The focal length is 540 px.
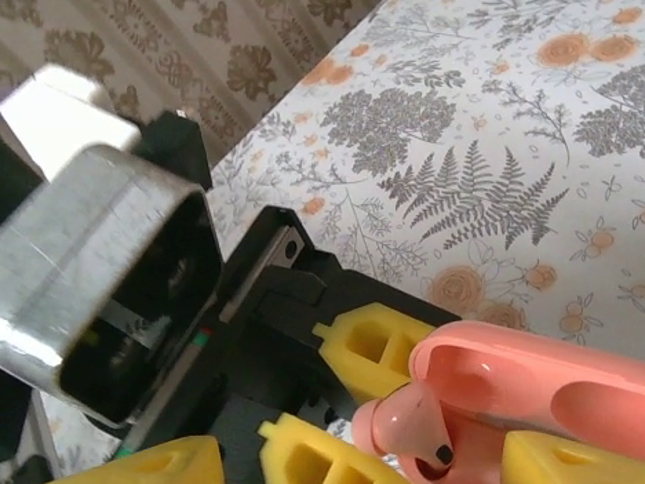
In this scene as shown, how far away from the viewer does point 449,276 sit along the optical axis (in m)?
0.374

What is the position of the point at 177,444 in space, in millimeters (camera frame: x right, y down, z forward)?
(-23, 33, 87)

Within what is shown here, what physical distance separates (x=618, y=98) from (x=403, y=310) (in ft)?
1.109

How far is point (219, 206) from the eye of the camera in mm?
577

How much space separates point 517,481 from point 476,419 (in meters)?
0.038

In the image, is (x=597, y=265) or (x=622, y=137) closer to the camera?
(x=597, y=265)

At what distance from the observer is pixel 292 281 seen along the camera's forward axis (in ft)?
0.490

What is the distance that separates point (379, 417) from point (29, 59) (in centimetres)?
57.9

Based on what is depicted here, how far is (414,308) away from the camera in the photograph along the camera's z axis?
0.465 ft

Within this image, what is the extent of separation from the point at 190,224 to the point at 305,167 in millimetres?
435

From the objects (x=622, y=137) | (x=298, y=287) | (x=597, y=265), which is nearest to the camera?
(x=298, y=287)

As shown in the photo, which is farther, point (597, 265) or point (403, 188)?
point (403, 188)

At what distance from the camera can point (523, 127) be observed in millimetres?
418

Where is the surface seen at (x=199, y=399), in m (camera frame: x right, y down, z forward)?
(-0.031, 0.039, 0.136)

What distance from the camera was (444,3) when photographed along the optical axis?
581 mm

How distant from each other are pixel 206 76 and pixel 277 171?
7.32 inches

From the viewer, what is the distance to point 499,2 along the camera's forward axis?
1.740ft

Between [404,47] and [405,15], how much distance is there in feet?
0.200

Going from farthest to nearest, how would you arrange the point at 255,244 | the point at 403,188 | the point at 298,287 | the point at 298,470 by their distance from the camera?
the point at 403,188 → the point at 255,244 → the point at 298,287 → the point at 298,470

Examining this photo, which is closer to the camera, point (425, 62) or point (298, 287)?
point (298, 287)

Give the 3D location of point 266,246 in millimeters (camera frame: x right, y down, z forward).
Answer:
(-17, 1, 169)

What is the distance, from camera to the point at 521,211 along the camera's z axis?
0.373 metres

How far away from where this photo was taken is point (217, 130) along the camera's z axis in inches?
27.19
